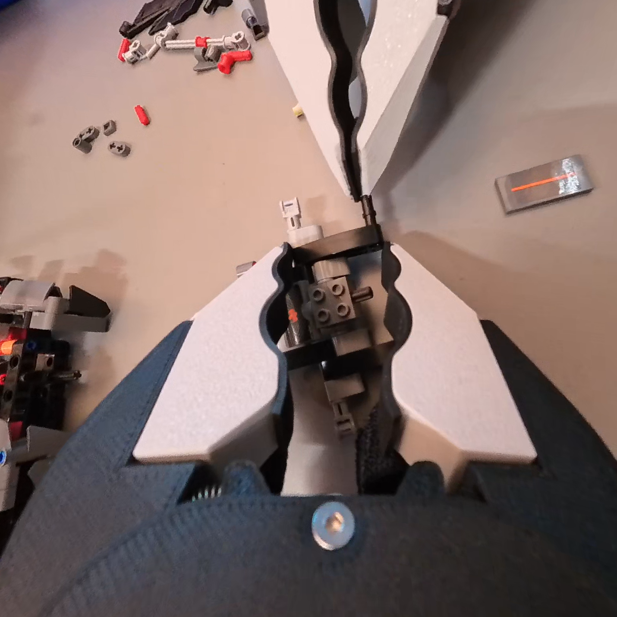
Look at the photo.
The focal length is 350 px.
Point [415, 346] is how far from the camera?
approximately 0.083 m
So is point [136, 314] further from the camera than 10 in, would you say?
nope
